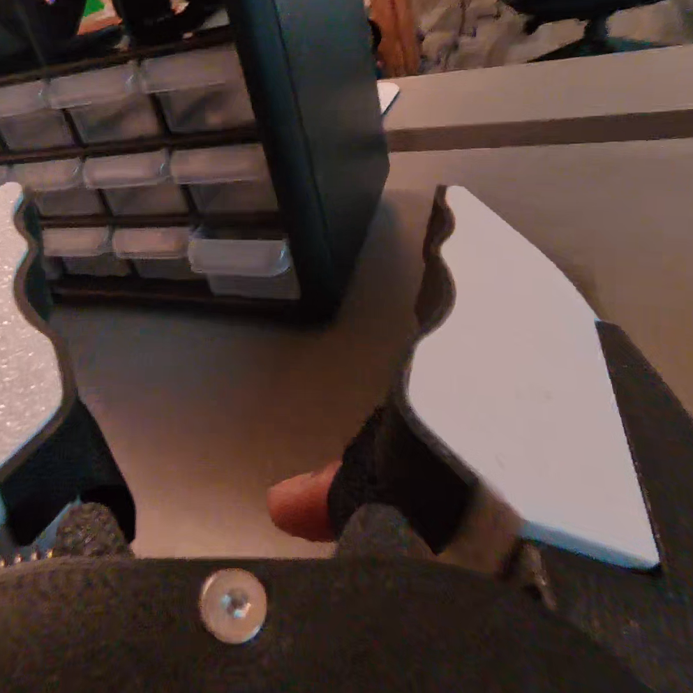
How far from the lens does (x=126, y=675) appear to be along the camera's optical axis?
0.050 m

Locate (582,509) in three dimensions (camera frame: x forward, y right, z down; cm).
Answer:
(7.4, 2.4, 1.6)

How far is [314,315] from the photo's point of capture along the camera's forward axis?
0.983 feet

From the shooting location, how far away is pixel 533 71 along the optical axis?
21.20 inches

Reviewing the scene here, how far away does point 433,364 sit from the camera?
0.086m

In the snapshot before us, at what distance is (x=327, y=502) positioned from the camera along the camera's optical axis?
0.215m

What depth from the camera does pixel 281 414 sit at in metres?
0.270

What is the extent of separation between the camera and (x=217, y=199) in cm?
28.0

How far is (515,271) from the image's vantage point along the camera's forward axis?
10.4 centimetres

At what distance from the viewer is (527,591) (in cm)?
7.0
